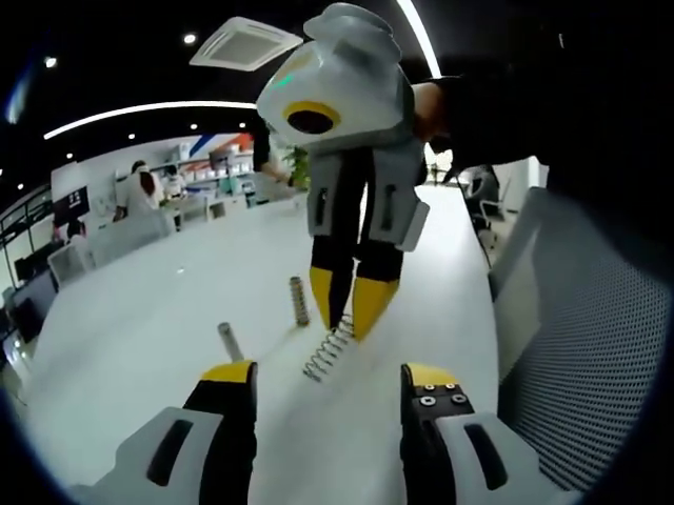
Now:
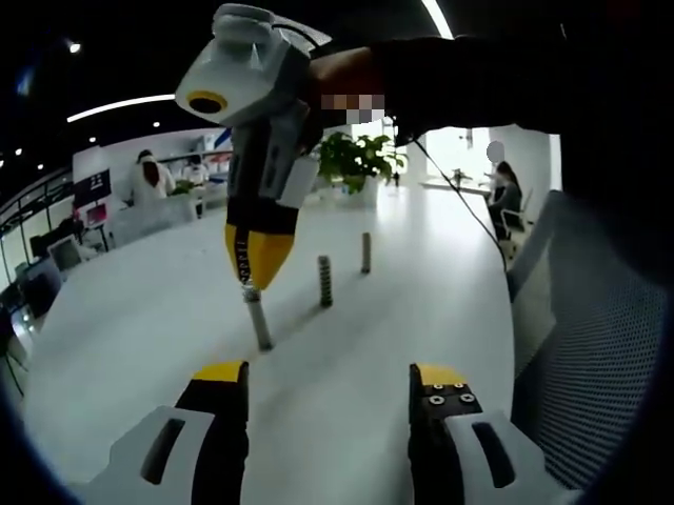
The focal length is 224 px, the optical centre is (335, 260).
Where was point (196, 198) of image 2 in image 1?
[173, 209]
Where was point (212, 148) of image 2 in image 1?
[187, 157]
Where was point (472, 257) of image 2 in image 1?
[451, 257]
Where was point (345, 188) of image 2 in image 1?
hidden
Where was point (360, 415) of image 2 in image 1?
[345, 434]
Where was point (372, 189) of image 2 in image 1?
hidden
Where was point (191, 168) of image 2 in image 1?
[167, 179]
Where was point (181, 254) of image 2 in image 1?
[160, 272]
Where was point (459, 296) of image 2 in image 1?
[440, 301]
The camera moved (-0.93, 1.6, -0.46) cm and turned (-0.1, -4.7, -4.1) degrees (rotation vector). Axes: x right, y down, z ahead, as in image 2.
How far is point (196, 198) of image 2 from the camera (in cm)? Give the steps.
Same point in image 1: (173, 209)
Lens distortion: too large to triangulate
Depth by eye: about 234.9 cm
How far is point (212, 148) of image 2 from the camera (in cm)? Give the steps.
Same point in image 1: (187, 157)
Lens distortion: too large to triangulate
Depth by eye: about 363.6 cm
